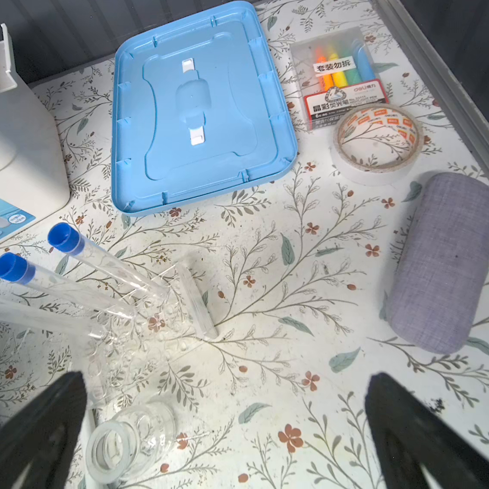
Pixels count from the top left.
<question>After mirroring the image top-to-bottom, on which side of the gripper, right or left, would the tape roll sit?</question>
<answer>right</answer>
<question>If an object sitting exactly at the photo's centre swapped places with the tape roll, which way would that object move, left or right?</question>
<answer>right</answer>
